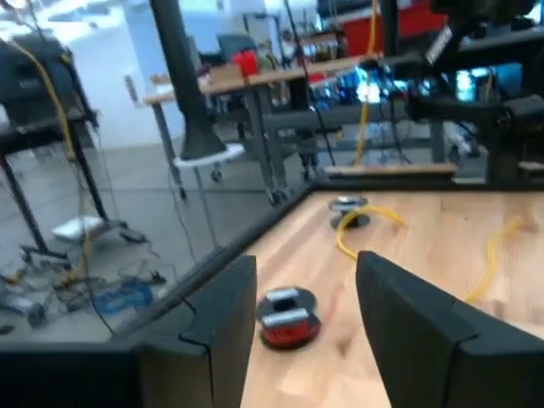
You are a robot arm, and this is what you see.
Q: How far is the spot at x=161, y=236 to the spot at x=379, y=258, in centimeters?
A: 287.8
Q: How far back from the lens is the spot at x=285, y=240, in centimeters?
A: 61.3
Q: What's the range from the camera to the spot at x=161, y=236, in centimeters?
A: 283.0
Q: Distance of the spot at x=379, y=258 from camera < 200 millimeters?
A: Yes
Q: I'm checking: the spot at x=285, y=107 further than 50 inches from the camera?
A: Yes
